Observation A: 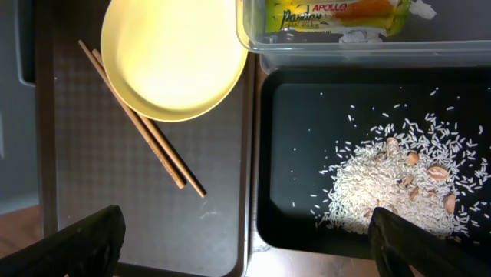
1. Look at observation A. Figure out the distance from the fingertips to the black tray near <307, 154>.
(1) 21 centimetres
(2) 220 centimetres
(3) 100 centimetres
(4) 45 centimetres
1
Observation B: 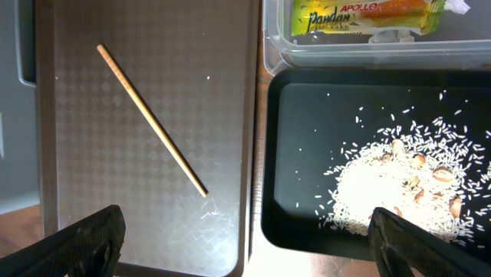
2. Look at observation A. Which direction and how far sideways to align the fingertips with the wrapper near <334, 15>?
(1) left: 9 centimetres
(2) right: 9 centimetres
2
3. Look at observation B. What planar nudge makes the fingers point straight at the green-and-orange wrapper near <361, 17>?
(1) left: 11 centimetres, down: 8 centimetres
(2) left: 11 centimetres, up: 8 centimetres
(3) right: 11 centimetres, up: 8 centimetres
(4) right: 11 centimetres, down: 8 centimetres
3
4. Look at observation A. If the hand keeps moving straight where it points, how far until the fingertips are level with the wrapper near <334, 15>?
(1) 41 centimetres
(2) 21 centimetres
2
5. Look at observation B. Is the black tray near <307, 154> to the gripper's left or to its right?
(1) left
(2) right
2
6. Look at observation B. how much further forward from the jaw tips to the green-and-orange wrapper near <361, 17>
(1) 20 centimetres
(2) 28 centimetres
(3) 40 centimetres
1
